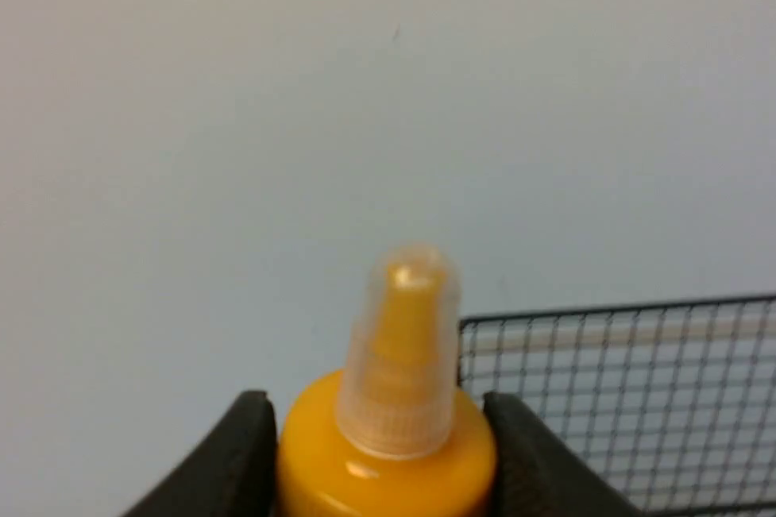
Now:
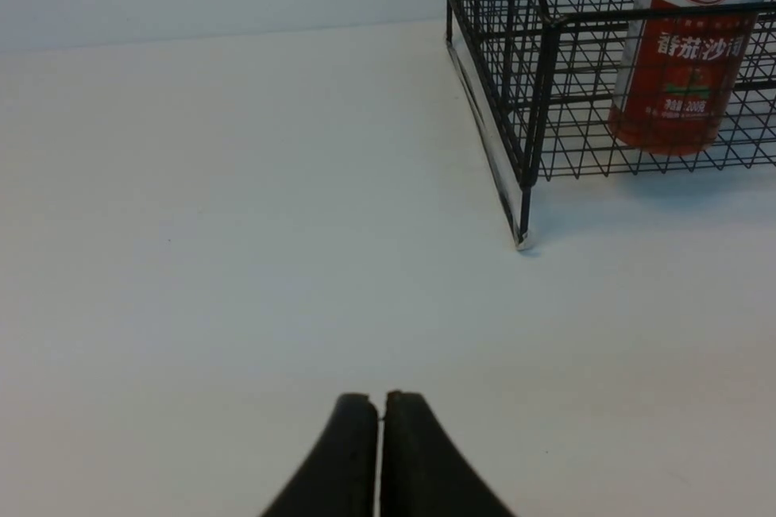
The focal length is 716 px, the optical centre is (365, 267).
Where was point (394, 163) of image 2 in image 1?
out of view
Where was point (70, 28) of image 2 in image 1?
out of view
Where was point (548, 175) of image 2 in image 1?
out of view
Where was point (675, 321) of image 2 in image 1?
out of view
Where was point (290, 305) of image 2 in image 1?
out of view
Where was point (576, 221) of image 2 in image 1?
out of view
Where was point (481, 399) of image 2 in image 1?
out of view
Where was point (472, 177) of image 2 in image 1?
out of view
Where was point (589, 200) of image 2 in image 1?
out of view
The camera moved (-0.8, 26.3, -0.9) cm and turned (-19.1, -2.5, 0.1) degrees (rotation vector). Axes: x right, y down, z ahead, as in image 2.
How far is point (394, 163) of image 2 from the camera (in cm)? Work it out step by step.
In image 1: out of view, so can't triangulate
Estimated depth ~ 42.0 cm
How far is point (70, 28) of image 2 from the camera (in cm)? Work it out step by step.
In image 1: out of view, so can't triangulate
Estimated depth ~ 53.7 cm
